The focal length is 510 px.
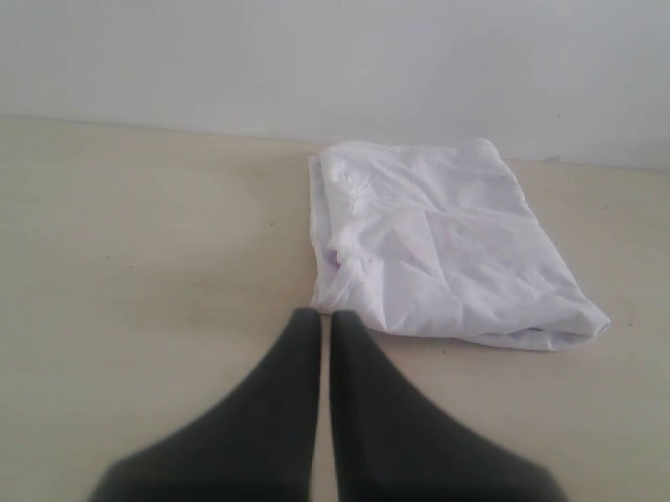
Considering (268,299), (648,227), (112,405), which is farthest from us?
(648,227)

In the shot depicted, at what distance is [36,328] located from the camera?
36.2cm

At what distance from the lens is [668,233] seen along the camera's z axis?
23.14 inches

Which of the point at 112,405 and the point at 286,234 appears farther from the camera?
the point at 286,234

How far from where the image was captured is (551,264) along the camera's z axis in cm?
45.6

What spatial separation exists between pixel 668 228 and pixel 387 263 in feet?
1.239

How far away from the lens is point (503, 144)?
0.708 meters

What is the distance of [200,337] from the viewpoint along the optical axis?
1.218 feet

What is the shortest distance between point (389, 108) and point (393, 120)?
0.063ft

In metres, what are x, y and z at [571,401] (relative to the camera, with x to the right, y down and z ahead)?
(0.165, 0.120, 0.362)

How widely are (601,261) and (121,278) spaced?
0.450 metres

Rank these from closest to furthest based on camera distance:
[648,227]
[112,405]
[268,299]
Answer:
[112,405]
[268,299]
[648,227]

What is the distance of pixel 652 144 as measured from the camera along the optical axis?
0.716 m

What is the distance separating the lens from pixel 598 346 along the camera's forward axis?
413 millimetres

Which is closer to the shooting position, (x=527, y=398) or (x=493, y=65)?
(x=527, y=398)

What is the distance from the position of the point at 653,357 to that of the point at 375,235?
24.0cm

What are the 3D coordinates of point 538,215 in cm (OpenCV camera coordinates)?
(23.3, -1.4, 58.9)

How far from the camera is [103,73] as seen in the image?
0.627 meters

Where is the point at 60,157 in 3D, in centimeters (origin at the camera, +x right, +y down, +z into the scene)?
(-30.4, -7.9, 57.9)

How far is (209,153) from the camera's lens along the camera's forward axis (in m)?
0.631

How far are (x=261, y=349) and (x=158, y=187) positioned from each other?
0.258 m

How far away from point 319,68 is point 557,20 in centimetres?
28.0

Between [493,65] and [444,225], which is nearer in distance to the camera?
[444,225]
